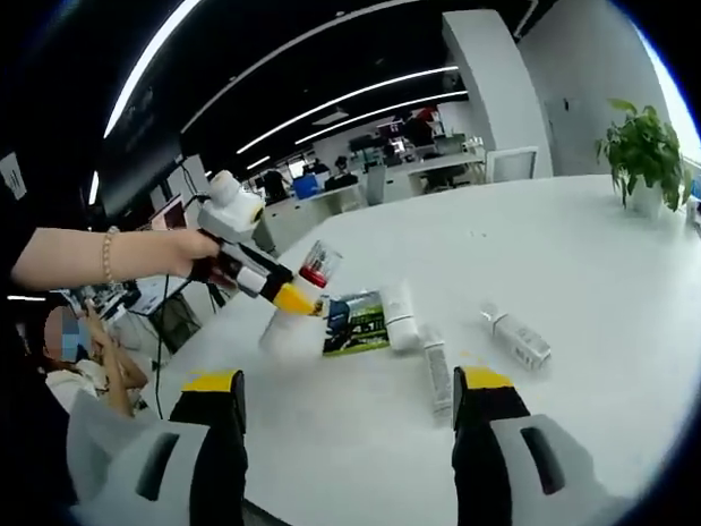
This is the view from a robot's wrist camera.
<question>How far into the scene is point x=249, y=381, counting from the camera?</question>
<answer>~329 millimetres.</answer>
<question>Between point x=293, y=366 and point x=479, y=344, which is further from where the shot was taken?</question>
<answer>Point x=293, y=366.</answer>
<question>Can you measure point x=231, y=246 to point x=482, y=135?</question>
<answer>~3168 millimetres.</answer>
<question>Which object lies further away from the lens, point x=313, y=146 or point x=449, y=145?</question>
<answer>Point x=313, y=146.</answer>
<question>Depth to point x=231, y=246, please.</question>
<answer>~265 millimetres.</answer>
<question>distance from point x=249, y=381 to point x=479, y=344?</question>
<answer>~345 millimetres.</answer>
